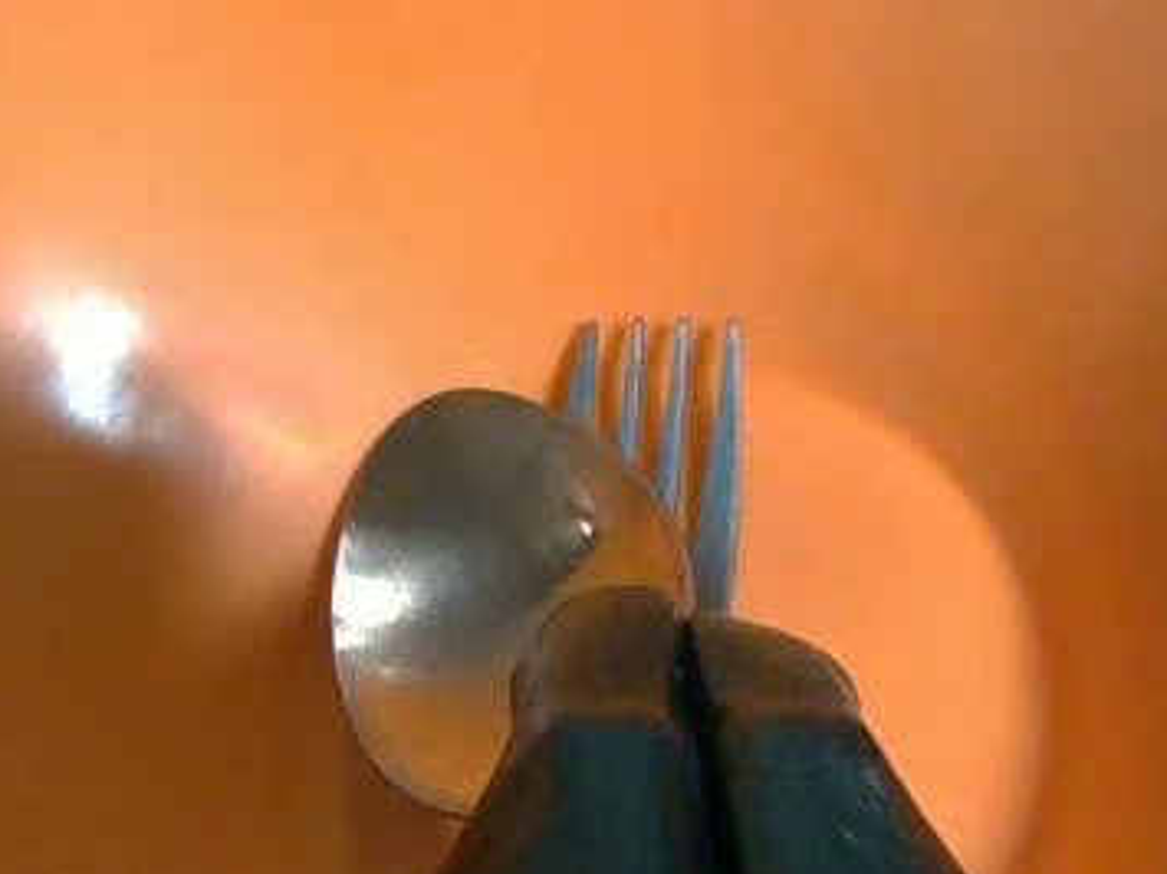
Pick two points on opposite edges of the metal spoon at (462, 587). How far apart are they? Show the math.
True size: about 4.3 cm
Opposite edges: (345, 703), (607, 444)
Apparent size = sqrt((607 - 345)^2 + (703 - 444)^2) = 368 px
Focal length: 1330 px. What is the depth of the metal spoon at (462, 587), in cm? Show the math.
Depth = focal length * true size / apparent size = 1330 * 4.3 / 368 = 15.5 cm
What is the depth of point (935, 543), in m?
0.14
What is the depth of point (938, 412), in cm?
14.6
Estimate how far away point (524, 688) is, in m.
0.09
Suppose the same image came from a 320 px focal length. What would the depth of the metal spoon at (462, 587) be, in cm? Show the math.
Depth = focal length * true size / apparent size = 320 * 4.3 / 368 = 3.7 cm
